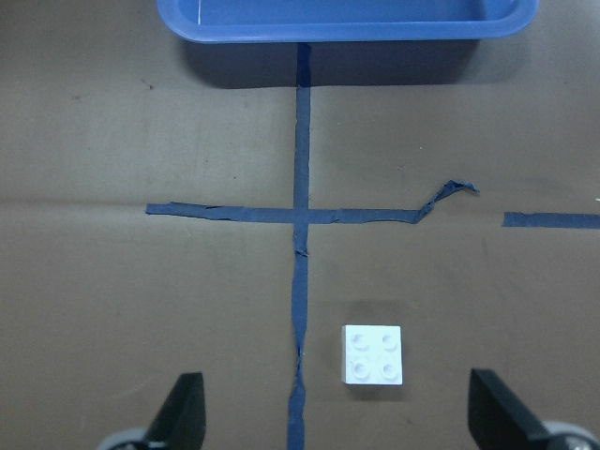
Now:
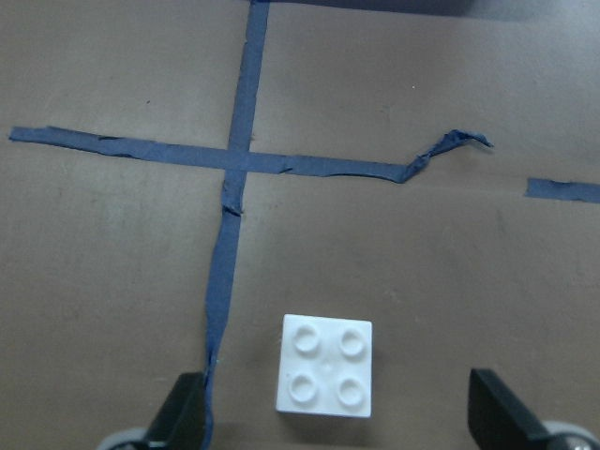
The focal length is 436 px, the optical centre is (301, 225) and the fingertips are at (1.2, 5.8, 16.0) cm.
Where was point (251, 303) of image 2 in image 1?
[320, 315]
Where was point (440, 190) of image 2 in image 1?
[442, 227]
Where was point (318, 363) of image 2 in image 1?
[369, 355]
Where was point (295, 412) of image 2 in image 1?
[357, 384]
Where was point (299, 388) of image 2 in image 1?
[359, 370]
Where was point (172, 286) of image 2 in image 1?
[268, 307]
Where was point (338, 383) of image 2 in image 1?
[382, 366]
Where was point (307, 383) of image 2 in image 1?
[363, 367]
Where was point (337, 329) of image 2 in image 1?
[379, 333]
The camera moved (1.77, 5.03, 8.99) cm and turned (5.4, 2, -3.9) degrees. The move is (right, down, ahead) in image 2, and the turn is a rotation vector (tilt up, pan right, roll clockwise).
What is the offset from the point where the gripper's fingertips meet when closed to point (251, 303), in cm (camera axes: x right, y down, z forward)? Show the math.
Match in image 1: (320, 315)
Lens distortion: small
Corrected for the turn = (320, 315) rotated by (-5.4, -2, 3.9) degrees = (297, 359)
Disparity in y = 359 - 303 = 56 px
Pixels from centre = 359 - 225 = 134 px
Depth = (focal length * move down - pixels from centre * move ahead) / disparity = (436 * 5.03 - 134 * 8.99) / 56 = (2193.08 - 1204.66) / 56 = 988.42 / 56 = 17.7 cm
Right of the camera = (x - centre x) * depth / focal length = (251 - 301) * 17.7 / 436 = -2.0 cm
Down from the camera = (y - centre y) * depth / focal length = (303 - 225) * 17.7 / 436 = 3.2 cm
From the fingertips = (right, down, depth) - fingertips = (-2.0, 3.2, 17.7) - (1.2, 5.8, 16.0) = (-3.2, -2.6, 1.7) cm
Is that point where the fingertips would close? no
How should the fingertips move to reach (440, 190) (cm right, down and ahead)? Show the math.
Match in image 1: (442, 227)
Lens distortion: small
Corrected for the turn = (442, 227) rotated by (-5.4, -2, 3.9) degrees = (424, 277)
Disparity in y = 277 - 190 = 87 px
Pixels from centre = 277 - 225 = 52 px
Depth = (focal length * move down - pixels from centre * move ahead) / disparity = (436 * 5.03 - 52 * 8.99) / 87 = (2193.08 - 467.48) / 87 = 1725.6 / 87 = 19.8 cm
Right of the camera = (x - centre x) * depth / focal length = (440 - 301) * 19.8 / 436 = 6.3 cm
Down from the camera = (y - centre y) * depth / focal length = (190 - 225) * 19.8 / 436 = -1.6 cm
From the fingertips = (right, down, depth) - fingertips = (6.3, -1.6, 19.8) - (1.2, 5.8, 16.0) = (5.1, -7.4, 3.8) cm
Is that point where the fingertips would close? no
